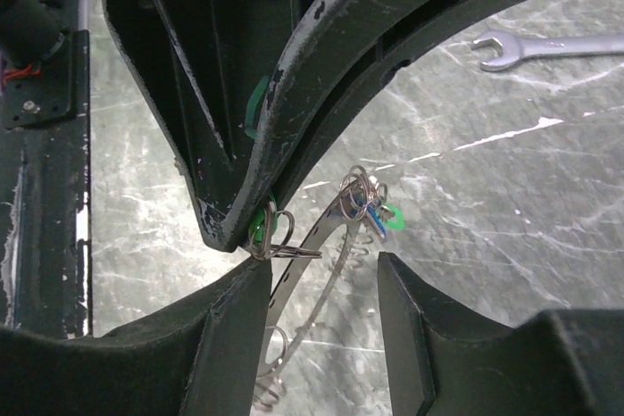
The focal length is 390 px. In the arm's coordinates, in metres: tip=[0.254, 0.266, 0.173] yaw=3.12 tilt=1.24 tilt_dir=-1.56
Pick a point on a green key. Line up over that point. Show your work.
Green key: at (262, 224)
Spot straight below the gripper: (351, 312)
Error right in the picture ≈ -0.016 m
Error up in the picture ≈ 0.004 m
Picture right, in the arm's axes = (cos(yaw), sin(yaw)) = (cos(3.12), sin(3.12)) = (-1.000, 0.022)
Picture up, in the arm's axes = (-sin(yaw), cos(yaw)) = (-0.022, -1.000)
Move = error right · picture right + error up · picture up = -0.016 · (-1.000, 0.022) + 0.004 · (-0.022, -1.000) = (0.016, -0.004) m
Target = tip + move = (0.254, 0.266) + (0.016, -0.004) = (0.270, 0.262) m
Length of the move = √(0.016² + (-0.004)²) = 0.016 m
Lined up before moving (within 0.02 m)? 0.016 < 0.02, so yes
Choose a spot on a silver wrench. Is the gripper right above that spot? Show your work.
Silver wrench: at (579, 43)
Spot straight below the gripper: (351, 312)
Error right in the picture ≈ 0.217 m
Error up in the picture ≈ 0.245 m
Picture right, in the arm's axes = (cos(yaw), sin(yaw)) = (cos(3.12), sin(3.12)) = (-1.000, 0.022)
Picture up, in the arm's axes = (-sin(yaw), cos(yaw)) = (-0.022, -1.000)
Move = error right · picture right + error up · picture up = 0.217 · (-1.000, 0.022) + 0.245 · (-0.022, -1.000) = (-0.222, -0.240) m
Target = tip + move = (0.254, 0.266) + (-0.222, -0.240) = (0.032, 0.026) m
Length of the move = √((-0.222)² + (-0.240)²) = 0.327 m
Lined up (within 0.02 m)? 0.327 ≥ 0.02, so no
